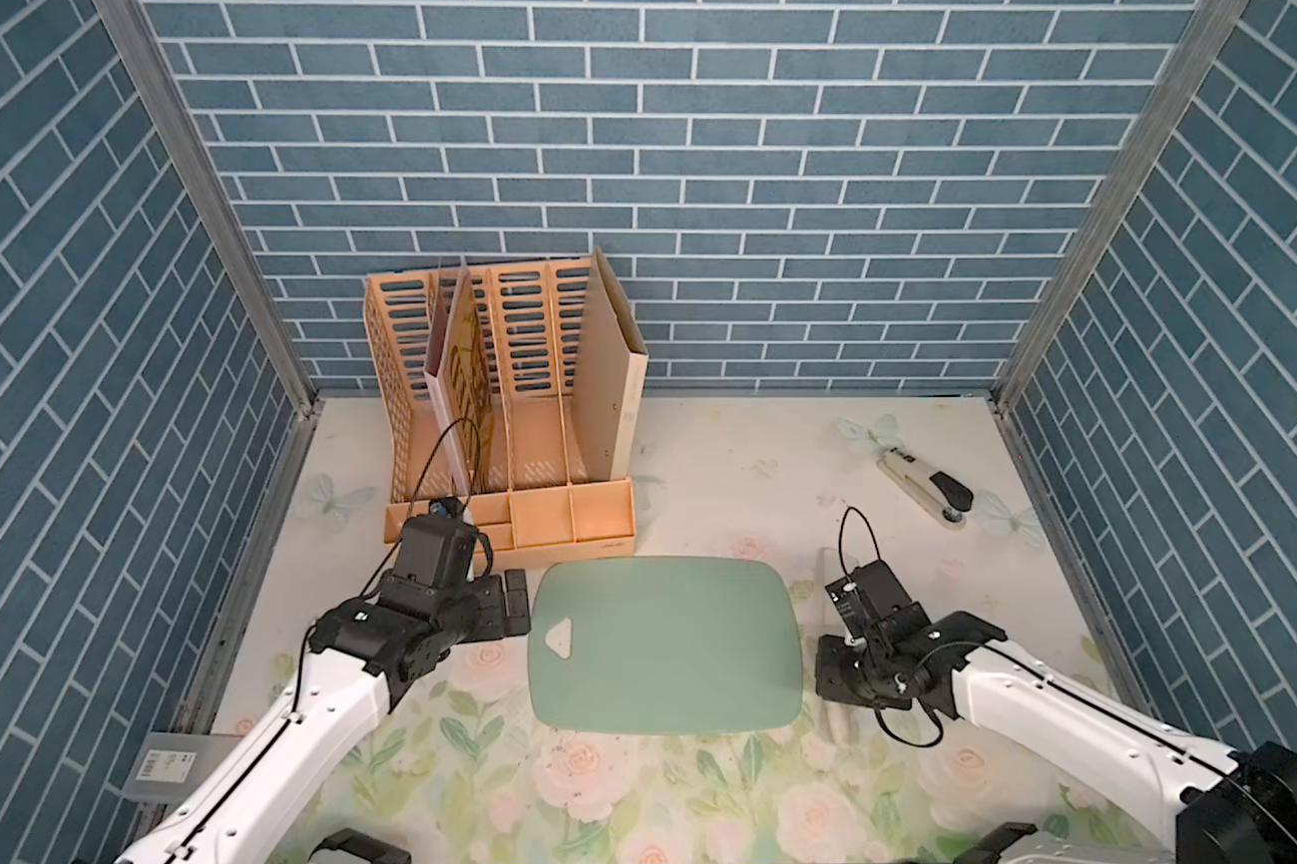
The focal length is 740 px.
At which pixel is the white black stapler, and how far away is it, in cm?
(948, 499), 105.3 cm
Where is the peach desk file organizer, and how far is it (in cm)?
(514, 398), 120.6 cm
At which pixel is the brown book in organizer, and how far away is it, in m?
(457, 355), 0.898 m
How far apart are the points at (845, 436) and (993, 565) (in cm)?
29.1
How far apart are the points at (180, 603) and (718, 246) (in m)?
0.856
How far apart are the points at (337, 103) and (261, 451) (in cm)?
53.5
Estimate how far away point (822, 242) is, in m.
1.050
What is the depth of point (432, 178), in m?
0.977
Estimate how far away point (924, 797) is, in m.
0.835
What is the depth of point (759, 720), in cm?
88.5
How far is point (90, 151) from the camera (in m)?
0.779
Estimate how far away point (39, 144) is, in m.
0.705
